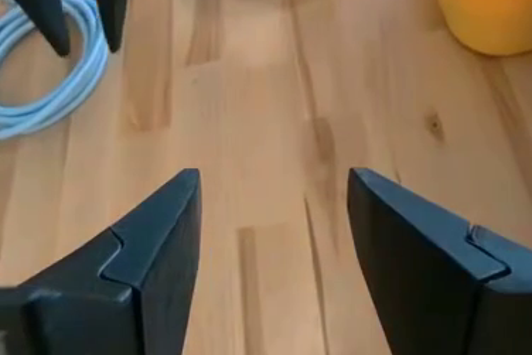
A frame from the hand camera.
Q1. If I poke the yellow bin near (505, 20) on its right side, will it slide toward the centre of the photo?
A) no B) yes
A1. B) yes

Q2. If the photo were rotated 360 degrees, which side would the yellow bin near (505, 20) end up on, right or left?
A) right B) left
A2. A) right

